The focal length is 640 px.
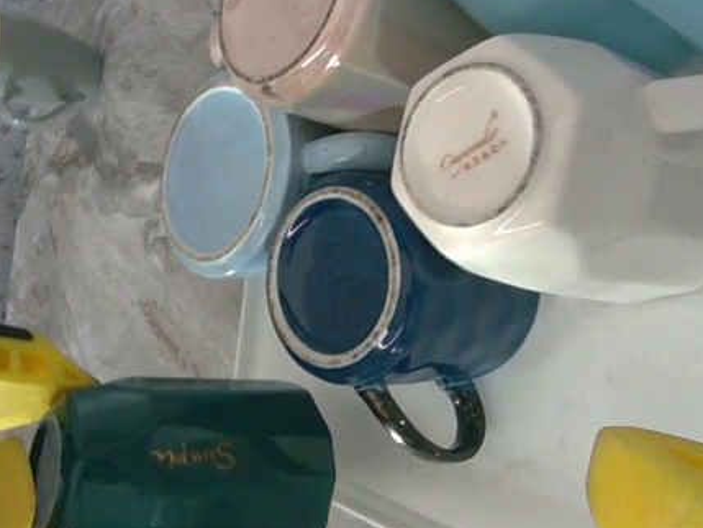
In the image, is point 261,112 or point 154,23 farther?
point 154,23

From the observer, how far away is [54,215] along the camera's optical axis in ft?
2.12

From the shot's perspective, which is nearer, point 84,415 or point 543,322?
point 84,415

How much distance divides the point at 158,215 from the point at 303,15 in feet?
1.04

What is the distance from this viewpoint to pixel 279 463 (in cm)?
27.4

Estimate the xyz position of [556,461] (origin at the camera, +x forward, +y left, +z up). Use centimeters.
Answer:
(27.3, -8.3, -8.0)

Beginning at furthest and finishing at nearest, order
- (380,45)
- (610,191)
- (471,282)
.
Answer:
(471,282) > (380,45) > (610,191)

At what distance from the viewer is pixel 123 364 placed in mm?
524

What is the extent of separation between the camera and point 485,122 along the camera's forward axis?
0.18 metres

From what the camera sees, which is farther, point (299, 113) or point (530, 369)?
point (530, 369)

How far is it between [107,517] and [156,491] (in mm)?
19

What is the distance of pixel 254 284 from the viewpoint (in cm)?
40.3

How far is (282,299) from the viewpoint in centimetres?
26.7

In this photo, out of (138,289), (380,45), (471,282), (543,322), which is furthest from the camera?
(138,289)

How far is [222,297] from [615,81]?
31.9 cm

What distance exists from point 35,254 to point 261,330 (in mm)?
398

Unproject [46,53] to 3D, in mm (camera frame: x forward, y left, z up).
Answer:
(545, 275, 190)

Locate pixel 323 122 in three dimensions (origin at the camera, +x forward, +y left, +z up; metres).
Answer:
(0.265, 0.012, 0.059)

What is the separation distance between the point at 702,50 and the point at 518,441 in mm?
170

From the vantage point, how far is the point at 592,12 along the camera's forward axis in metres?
0.20

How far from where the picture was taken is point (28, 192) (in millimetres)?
702

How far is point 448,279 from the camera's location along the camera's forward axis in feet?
0.77

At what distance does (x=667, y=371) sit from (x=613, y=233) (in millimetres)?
96
